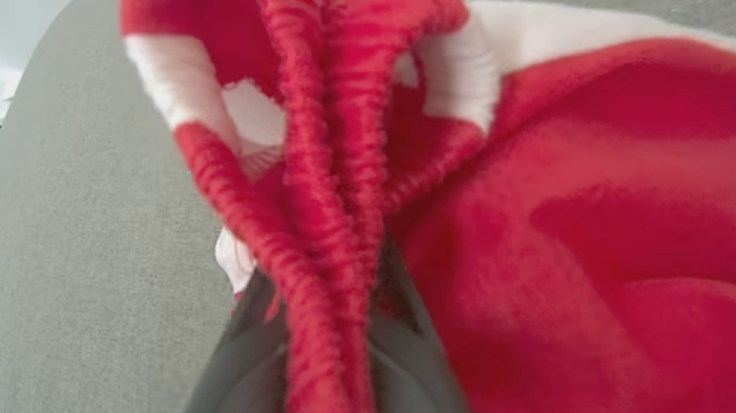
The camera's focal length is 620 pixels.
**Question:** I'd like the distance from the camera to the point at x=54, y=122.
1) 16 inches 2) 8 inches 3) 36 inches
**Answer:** 1)

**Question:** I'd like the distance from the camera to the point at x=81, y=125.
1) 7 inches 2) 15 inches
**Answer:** 2)

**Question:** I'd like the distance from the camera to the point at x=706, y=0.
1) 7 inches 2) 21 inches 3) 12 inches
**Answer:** 1)

